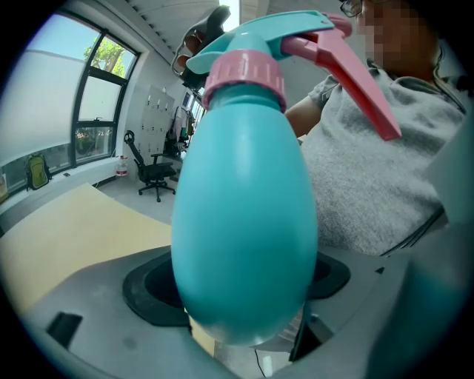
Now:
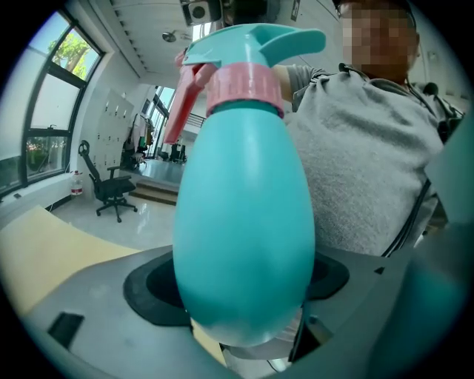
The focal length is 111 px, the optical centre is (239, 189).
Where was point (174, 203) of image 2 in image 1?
hidden
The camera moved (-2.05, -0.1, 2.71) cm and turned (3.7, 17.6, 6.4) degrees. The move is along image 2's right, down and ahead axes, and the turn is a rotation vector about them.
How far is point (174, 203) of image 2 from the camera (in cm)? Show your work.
In image 1: hidden, so can't triangulate
Estimated depth ≈ 220.0 cm
